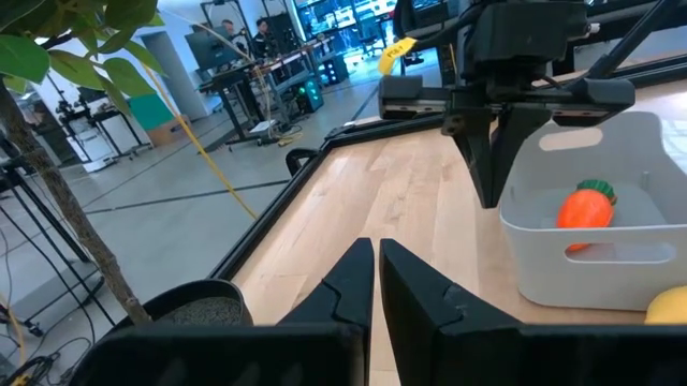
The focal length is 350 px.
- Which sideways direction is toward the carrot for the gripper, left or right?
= right
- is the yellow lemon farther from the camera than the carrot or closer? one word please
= closer
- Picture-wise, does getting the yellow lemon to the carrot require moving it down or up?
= up
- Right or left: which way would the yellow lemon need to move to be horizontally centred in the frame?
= left
